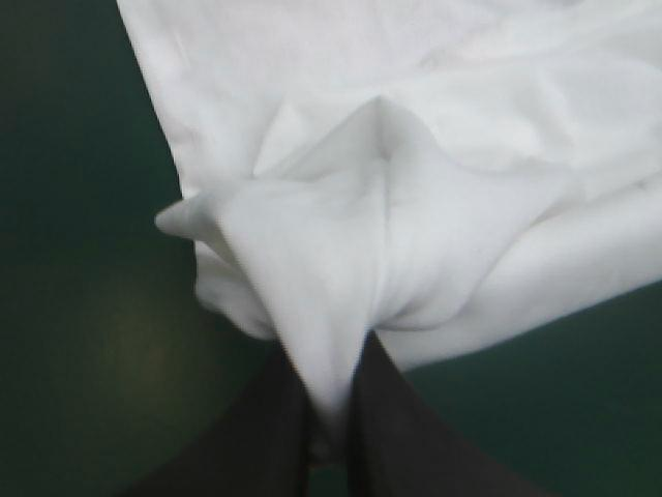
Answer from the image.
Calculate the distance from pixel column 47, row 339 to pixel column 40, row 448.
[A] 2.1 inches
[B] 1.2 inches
A
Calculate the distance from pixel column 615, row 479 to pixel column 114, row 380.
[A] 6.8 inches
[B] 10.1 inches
B
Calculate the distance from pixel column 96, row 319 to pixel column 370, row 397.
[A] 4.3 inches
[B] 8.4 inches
B
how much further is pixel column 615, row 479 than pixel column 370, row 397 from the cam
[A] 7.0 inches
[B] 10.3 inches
A
